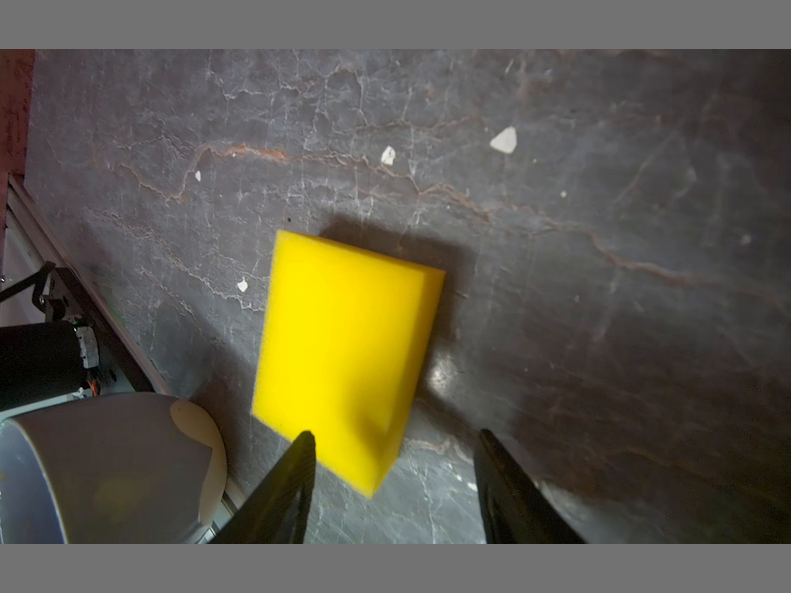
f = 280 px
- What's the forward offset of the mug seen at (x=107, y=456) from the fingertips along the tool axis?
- about 24 mm
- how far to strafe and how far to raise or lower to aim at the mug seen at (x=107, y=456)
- 133 mm to the left, 38 mm down
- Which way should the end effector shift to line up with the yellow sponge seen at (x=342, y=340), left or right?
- left
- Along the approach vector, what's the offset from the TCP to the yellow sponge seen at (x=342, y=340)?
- about 26 mm
